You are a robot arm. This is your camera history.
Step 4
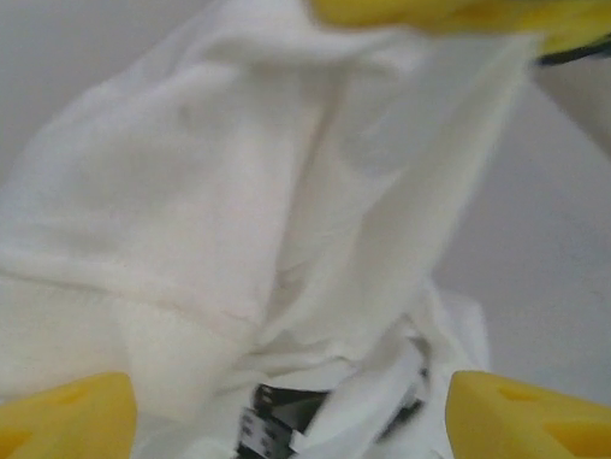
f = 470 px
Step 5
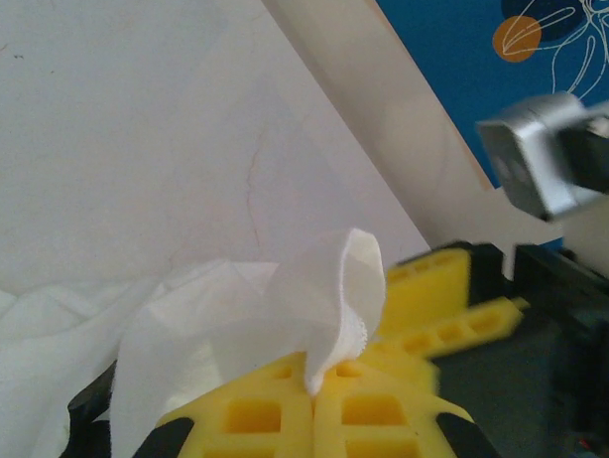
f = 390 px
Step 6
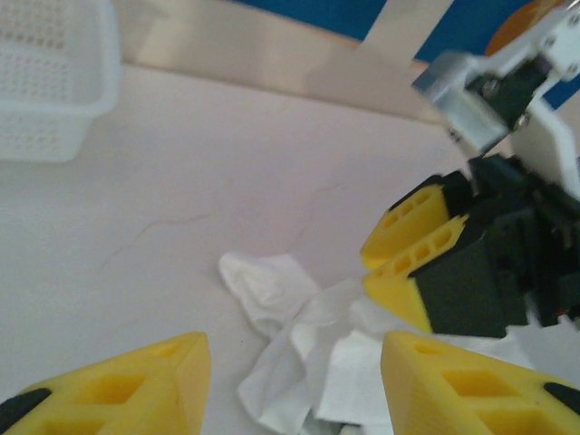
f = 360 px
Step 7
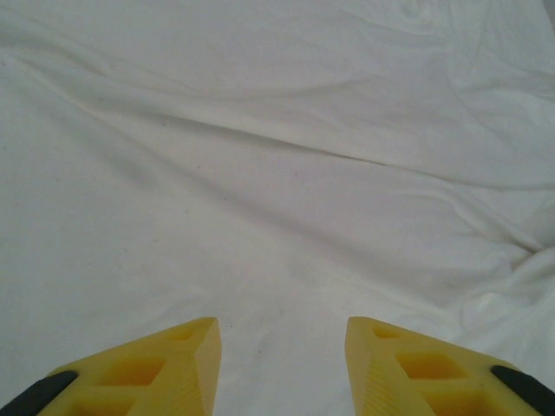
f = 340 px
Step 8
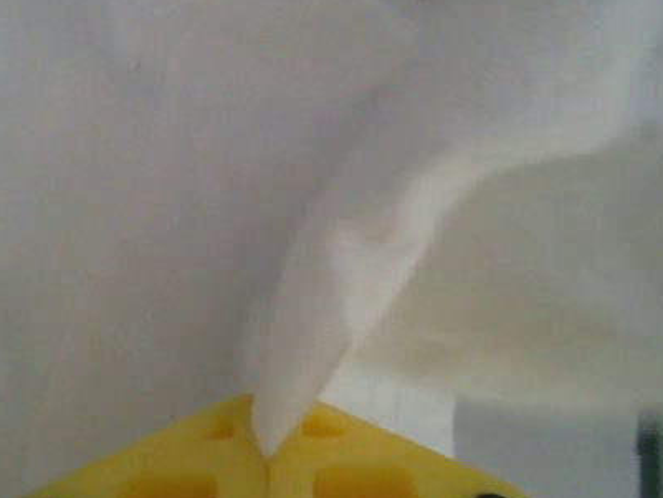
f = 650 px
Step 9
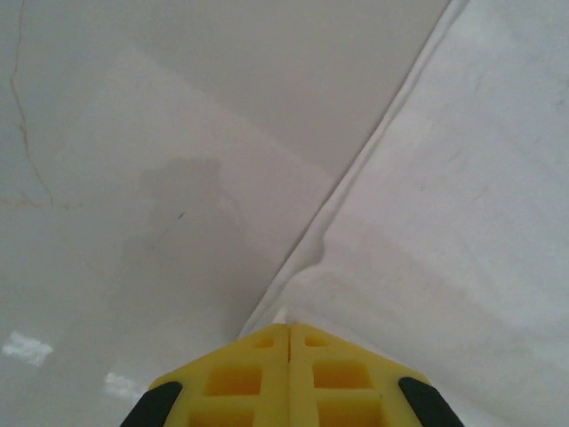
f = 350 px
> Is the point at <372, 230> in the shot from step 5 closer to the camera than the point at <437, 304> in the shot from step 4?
Nope
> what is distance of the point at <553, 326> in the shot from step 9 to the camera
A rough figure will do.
209 mm
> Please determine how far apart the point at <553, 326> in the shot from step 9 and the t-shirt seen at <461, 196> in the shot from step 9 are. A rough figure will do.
106 mm
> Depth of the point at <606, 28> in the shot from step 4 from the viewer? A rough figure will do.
88 mm
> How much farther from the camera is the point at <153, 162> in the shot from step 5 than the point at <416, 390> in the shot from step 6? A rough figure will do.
305 mm
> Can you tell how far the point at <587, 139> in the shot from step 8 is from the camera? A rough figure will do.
188 mm
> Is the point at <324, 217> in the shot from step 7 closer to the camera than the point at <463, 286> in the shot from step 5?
Nope
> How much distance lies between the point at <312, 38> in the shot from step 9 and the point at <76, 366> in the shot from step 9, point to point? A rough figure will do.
170 mm
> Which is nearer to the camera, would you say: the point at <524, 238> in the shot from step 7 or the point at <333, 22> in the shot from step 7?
The point at <333, 22> in the shot from step 7
